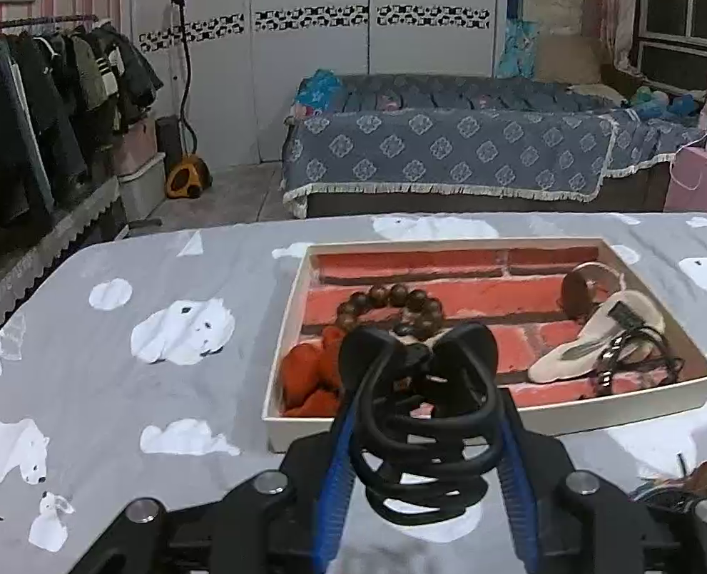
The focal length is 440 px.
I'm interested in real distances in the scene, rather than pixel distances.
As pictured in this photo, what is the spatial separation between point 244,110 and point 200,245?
307.8cm

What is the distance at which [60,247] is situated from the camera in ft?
5.538

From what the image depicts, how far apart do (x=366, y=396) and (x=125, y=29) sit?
3.861 metres

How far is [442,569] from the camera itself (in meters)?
0.196

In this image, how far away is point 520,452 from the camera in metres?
0.081

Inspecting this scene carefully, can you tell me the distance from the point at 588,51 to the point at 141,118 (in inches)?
136.66

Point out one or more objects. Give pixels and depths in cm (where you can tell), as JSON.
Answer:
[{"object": "tabletop", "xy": [88, 388], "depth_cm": 33.0}, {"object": "tray", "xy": [613, 411], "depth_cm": 25.0}, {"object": "bead bracelet", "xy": [394, 298]}]

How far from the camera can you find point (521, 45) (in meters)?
3.025

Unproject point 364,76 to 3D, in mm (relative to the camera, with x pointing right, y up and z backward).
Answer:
(38, 1591, -3068)

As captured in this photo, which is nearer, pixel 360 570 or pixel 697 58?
pixel 360 570

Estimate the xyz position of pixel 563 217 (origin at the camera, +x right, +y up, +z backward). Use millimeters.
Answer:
(295, 100, -564)

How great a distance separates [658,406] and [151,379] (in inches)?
15.62

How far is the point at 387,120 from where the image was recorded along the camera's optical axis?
4.766 ft

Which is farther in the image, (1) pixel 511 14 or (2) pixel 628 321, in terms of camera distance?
(1) pixel 511 14

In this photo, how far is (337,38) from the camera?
300.3cm

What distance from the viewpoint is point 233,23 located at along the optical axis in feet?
9.421

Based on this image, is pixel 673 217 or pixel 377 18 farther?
pixel 377 18

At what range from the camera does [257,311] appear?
41.7 centimetres
